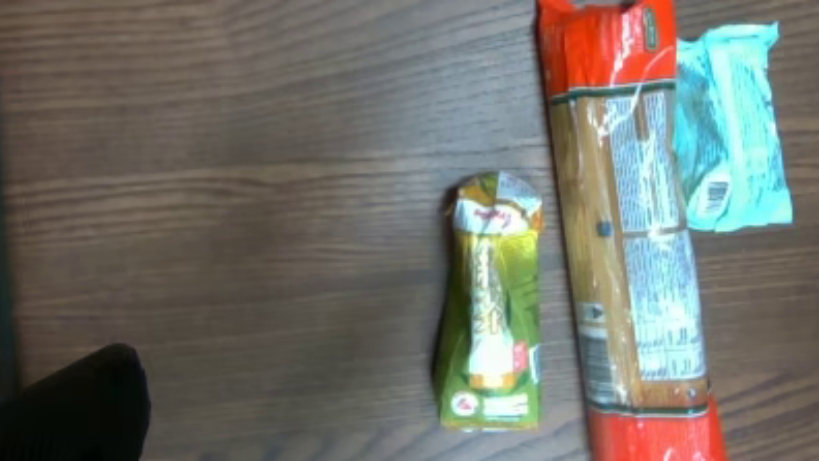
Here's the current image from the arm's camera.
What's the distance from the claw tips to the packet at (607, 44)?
About 12 inches.
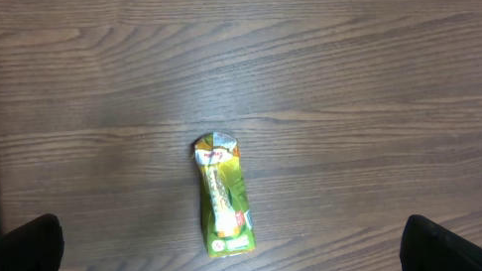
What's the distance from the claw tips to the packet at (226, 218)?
About 11 inches.
